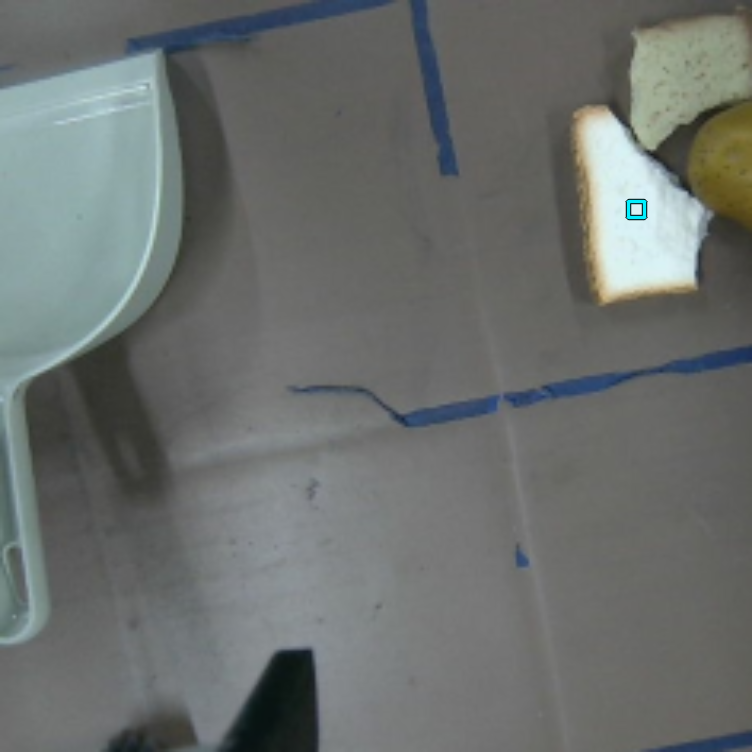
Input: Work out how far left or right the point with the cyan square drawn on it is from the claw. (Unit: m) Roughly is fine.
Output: right: 0.07
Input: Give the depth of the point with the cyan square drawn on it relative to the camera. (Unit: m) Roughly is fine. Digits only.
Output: 0.42
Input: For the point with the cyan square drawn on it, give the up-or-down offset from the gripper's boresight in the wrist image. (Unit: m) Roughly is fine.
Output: up: 0.13
